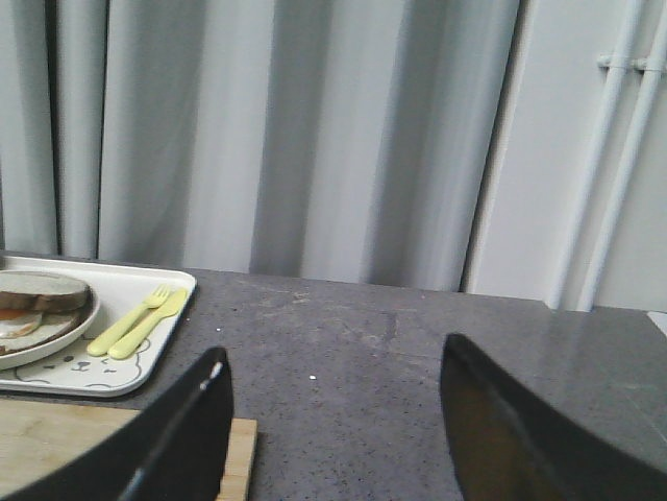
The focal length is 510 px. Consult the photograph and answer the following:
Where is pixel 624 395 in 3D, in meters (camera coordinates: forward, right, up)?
(0.572, 0.325, -0.172)

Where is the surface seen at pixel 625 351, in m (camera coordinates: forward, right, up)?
(0.666, 0.380, -0.144)

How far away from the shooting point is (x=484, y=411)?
0.09 m

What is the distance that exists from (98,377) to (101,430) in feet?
0.30

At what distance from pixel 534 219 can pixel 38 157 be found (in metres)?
0.69

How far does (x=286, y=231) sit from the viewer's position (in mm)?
788

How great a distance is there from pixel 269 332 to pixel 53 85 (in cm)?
43.6

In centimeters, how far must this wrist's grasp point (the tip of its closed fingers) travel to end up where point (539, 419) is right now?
4.8

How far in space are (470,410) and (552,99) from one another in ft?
2.25

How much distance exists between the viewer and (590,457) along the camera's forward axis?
67mm

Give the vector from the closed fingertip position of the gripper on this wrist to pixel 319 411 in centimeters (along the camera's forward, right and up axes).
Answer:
(36.9, -1.3, -13.1)

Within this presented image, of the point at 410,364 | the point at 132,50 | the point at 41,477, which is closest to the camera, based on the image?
the point at 41,477

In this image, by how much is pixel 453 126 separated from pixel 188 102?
37.8 centimetres

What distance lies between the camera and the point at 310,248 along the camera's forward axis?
811mm

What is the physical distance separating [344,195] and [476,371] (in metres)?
0.67

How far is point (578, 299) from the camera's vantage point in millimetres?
765

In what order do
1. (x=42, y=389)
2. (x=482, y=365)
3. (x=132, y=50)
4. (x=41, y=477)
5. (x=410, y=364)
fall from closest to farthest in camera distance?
(x=482, y=365)
(x=41, y=477)
(x=42, y=389)
(x=410, y=364)
(x=132, y=50)

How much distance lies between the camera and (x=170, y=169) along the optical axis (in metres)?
0.77

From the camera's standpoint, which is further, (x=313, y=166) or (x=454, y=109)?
(x=313, y=166)

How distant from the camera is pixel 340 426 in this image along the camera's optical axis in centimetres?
47.0

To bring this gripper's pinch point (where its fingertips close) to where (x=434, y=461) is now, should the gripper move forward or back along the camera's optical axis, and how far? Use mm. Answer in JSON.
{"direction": "forward", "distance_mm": 326}

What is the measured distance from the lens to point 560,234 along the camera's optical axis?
29.46 inches

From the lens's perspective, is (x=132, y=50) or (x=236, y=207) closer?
(x=132, y=50)

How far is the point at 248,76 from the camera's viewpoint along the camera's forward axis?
68.9 centimetres

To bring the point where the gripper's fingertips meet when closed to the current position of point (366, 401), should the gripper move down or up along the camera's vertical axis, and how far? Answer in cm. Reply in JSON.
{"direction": "down", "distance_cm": 12.8}

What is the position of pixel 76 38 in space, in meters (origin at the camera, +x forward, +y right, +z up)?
(0.651, -0.319, 0.252)
